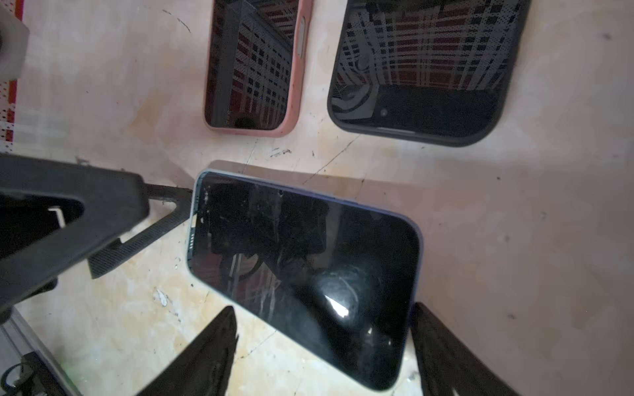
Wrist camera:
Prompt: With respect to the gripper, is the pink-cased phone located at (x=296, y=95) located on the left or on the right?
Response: From what I can see, left.

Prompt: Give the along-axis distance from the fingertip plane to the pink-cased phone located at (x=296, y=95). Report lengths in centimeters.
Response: 7.6 centimetres more.

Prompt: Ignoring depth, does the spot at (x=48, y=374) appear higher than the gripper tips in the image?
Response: No.

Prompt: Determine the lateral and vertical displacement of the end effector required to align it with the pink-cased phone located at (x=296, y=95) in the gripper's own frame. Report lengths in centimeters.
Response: You'd move 1.3 centimetres to the left and 7.7 centimetres up.

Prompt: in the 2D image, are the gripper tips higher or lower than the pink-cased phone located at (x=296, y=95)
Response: The gripper tips are lower in the 2D image.

